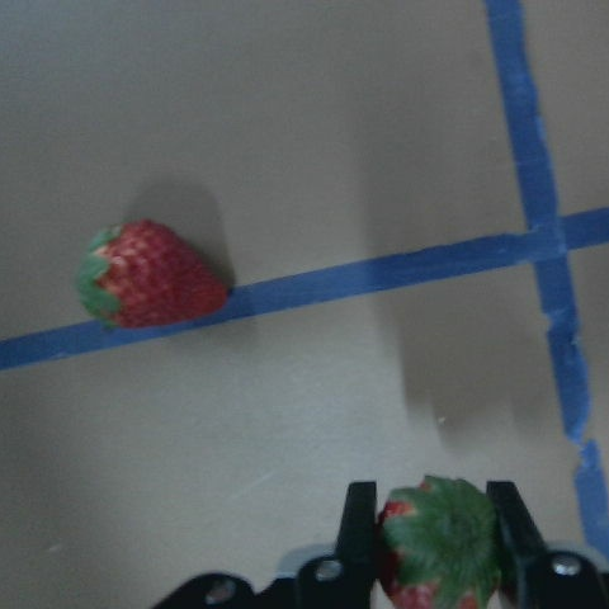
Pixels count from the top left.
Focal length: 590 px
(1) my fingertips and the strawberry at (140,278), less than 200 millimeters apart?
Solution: yes
